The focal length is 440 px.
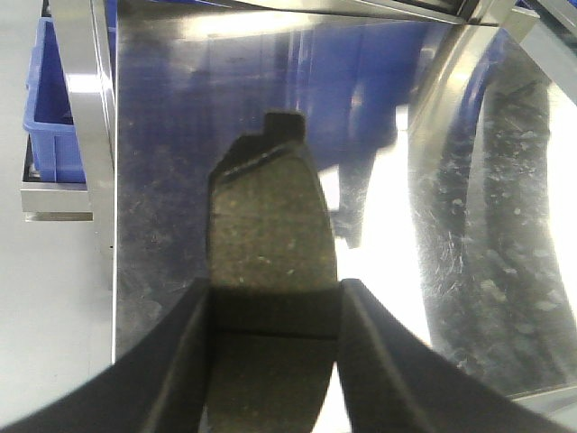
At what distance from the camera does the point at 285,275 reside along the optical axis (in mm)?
111

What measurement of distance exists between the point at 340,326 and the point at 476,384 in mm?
42

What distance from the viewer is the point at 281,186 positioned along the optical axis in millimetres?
108

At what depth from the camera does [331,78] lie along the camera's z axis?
1.826 ft

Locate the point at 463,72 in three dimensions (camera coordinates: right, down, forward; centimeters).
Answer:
(26.2, -17.5, 62.2)

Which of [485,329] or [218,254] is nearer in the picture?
[218,254]

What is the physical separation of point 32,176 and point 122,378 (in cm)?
94.8

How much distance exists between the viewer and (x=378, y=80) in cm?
57.2

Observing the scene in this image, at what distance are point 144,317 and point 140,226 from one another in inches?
3.15

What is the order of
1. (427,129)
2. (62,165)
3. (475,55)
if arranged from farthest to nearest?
(62,165) > (475,55) > (427,129)

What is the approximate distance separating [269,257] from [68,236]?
131.0 centimetres

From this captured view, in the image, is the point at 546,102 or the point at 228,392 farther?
the point at 546,102

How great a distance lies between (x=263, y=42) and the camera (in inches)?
22.77

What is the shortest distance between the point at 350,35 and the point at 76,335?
3.131 feet

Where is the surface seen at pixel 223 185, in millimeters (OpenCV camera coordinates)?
(-13, -3, 107)

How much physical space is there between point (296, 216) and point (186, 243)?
0.273m

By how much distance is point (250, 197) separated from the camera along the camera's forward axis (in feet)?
0.355

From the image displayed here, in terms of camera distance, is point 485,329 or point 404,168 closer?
point 485,329

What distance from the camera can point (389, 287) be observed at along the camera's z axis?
37.6 cm

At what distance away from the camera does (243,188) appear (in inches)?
4.24

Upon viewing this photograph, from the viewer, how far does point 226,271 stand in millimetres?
111

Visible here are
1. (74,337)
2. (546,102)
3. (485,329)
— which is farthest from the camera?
(74,337)

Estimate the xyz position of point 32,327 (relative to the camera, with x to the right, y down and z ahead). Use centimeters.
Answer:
(-59.6, 31.8, 110.2)
